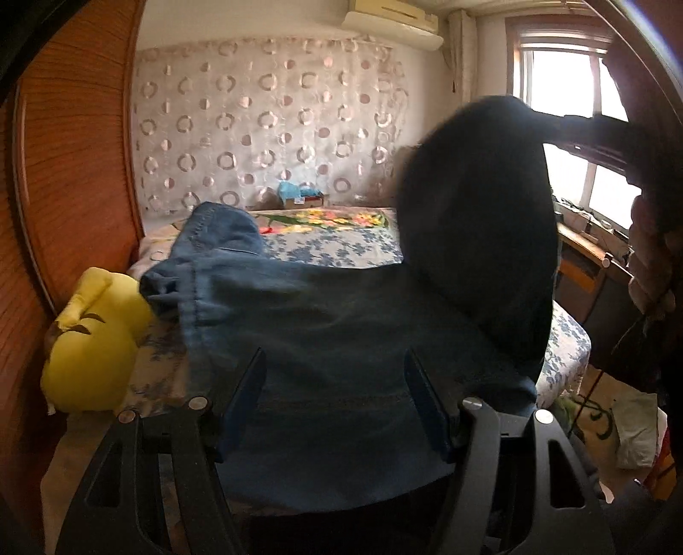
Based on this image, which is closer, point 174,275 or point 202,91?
point 174,275

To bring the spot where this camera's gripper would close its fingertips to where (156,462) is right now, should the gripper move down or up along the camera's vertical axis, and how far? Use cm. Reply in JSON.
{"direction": "down", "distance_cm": 1.9}

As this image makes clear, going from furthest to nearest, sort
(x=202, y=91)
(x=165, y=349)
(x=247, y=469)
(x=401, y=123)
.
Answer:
1. (x=401, y=123)
2. (x=202, y=91)
3. (x=165, y=349)
4. (x=247, y=469)

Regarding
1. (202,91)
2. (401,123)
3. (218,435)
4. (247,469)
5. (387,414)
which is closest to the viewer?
(218,435)

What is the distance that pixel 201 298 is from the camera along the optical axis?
0.681 feet

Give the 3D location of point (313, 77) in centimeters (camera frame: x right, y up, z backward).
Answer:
(-16.4, 154.4, -147.9)

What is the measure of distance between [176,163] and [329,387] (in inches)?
79.75

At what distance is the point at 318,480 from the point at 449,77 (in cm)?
272.9

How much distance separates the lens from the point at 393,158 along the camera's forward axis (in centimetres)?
199.8

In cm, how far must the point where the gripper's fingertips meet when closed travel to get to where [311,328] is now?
10.2

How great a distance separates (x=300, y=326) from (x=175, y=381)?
0.389 feet

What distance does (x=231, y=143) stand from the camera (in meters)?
1.598

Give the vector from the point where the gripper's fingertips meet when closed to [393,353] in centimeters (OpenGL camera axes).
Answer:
(4.8, -1.8, -8.0)

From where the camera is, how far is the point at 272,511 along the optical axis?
0.420 feet

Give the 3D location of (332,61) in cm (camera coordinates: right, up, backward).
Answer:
(-2.5, 168.8, -143.2)

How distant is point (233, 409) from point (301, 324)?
15.8cm

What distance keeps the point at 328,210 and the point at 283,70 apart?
3.866 feet

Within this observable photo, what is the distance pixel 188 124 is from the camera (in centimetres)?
140.1

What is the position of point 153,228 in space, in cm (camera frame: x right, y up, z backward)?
(-145.0, 48.0, -172.2)

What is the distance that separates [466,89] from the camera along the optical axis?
57.84 inches

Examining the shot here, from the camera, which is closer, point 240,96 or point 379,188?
point 240,96

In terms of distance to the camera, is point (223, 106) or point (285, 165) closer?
point (223, 106)

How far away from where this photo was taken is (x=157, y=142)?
138.4cm

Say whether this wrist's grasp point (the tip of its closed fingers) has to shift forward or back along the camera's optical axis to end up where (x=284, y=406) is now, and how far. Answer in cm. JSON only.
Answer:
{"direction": "forward", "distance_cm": 4.9}

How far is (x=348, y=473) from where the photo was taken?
0.482 feet

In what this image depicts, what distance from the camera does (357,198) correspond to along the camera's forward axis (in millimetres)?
2118

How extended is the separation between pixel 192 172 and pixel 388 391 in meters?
2.020
